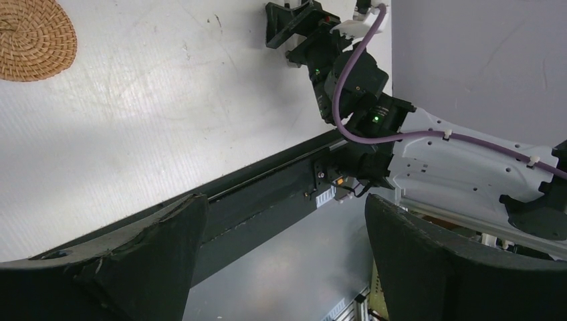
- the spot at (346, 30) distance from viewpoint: 40.6 cm
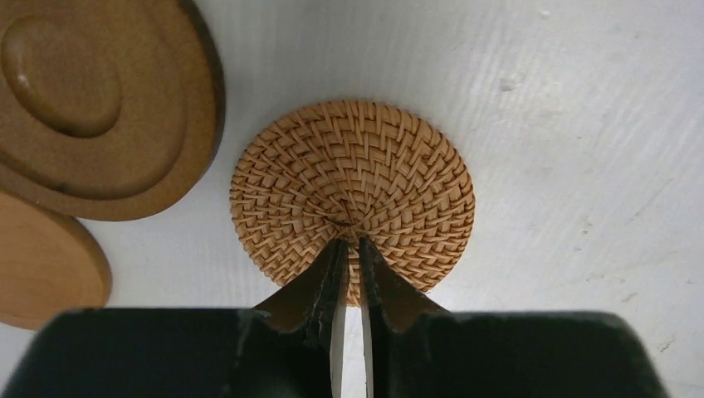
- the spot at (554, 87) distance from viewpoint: 12.3 cm
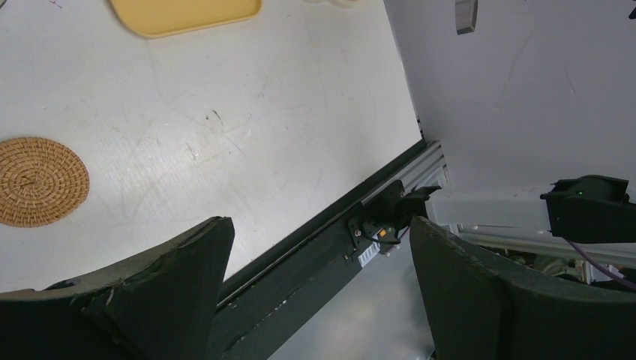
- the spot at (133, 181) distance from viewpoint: 42.0 cm
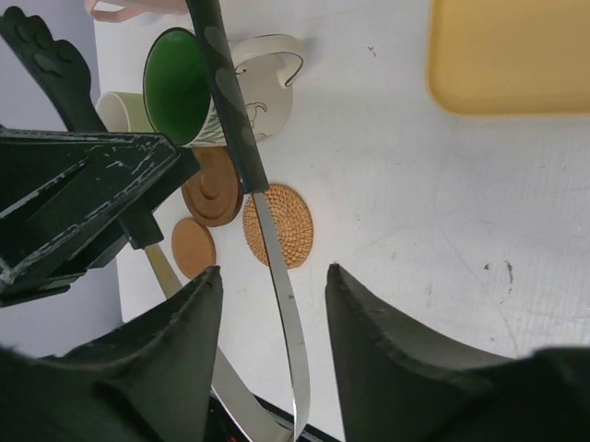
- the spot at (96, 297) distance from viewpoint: 73.7 cm
